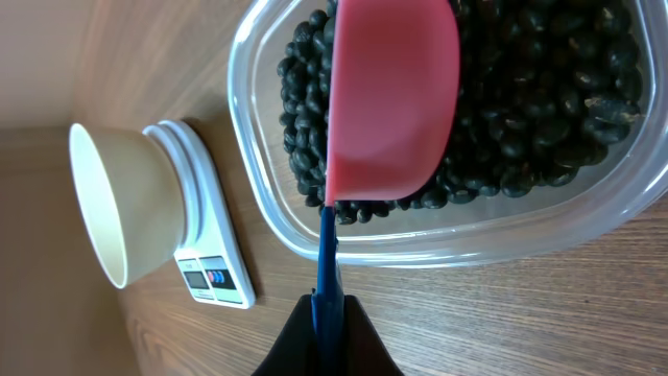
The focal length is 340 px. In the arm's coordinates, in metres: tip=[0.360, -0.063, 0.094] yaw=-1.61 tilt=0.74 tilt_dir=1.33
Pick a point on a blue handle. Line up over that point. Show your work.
Blue handle: at (328, 294)
Where the gripper would land: (400, 263)
Error right in the image ~ 0.008 m (measured parallel to the ground, though from here the point appears left of the landing spot)
Error up in the image ~ 0.014 m (measured parallel to the ground, though from here the point appears below the landing spot)
Image right, in the arm's axes = (cos(yaw), sin(yaw)) = (cos(-1.61), sin(-1.61)) = (-0.039, -0.999)
Image up, in the arm's axes = (-sin(yaw), cos(yaw)) = (0.999, -0.039)
Move = error right * image right + error up * image up = 0.008 * (-0.039, -0.999) + 0.014 * (0.999, -0.039) = (0.014, -0.009) m
New position = tip + move = (0.360, -0.063) + (0.014, -0.009) = (0.374, -0.072) m
Distance to move = sqrt(0.014**2 + (-0.009)**2) = 0.017 m
Lined up before moving (within 0.02 m)? 0.017 < 0.02, so yes
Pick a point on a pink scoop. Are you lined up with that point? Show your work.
Pink scoop: at (395, 72)
Where the gripper would land: (400, 263)
Error right in the image ~ -0.002 m
Error up in the image ~ 0.064 m
Image right, in the arm's axes = (cos(yaw), sin(yaw)) = (cos(-1.61), sin(-1.61)) = (-0.039, -0.999)
Image up, in the arm's axes = (-sin(yaw), cos(yaw)) = (0.999, -0.039)
Move = error right * image right + error up * image up = -0.002 * (-0.039, -0.999) + 0.064 * (0.999, -0.039) = (0.064, 0.000) m
New position = tip + move = (0.360, -0.063) + (0.064, 0.000) = (0.424, -0.063) m
Distance to move = sqrt(0.064**2 + 0.000**2) = 0.064 m
Lined up (within 0.02 m)? 0.064 >= 0.02, so no
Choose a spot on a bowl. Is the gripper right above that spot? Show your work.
Bowl: at (497, 229)
Where the gripper would land: (400, 263)
Error right in the image ~ 0.030 m
Error up in the image ~ 0.021 m
Image right, in the arm's axes = (cos(yaw), sin(yaw)) = (cos(-1.61), sin(-1.61)) = (-0.039, -0.999)
Image up, in the arm's axes = (-sin(yaw), cos(yaw)) = (0.999, -0.039)
Move = error right * image right + error up * image up = 0.030 * (-0.039, -0.999) + 0.021 * (0.999, -0.039) = (0.020, -0.031) m
New position = tip + move = (0.360, -0.063) + (0.020, -0.031) = (0.380, -0.094) m
Distance to move = sqrt(0.020**2 + (-0.031)**2) = 0.037 m
Lined up (within 0.02 m)? 0.037 >= 0.02, so no
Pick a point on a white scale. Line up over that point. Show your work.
White scale: at (207, 256)
Where the gripper would land: (400, 263)
Error right in the image ~ -0.268 m
Error up in the image ~ -0.118 m (measured parallel to the ground, though from here the point appears above the landing spot)
Image right, in the arm's axes = (cos(yaw), sin(yaw)) = (cos(-1.61), sin(-1.61)) = (-0.039, -0.999)
Image up, in the arm's axes = (-sin(yaw), cos(yaw)) = (0.999, -0.039)
Move = error right * image right + error up * image up = -0.268 * (-0.039, -0.999) + (-0.118) * (0.999, -0.039) = (-0.107, 0.272) m
New position = tip + move = (0.360, -0.063) + (-0.107, 0.272) = (0.253, 0.209) m
Distance to move = sqrt((-0.107)**2 + 0.272**2) = 0.292 m
Lined up before moving (within 0.02 m)? 0.292 >= 0.02, so no
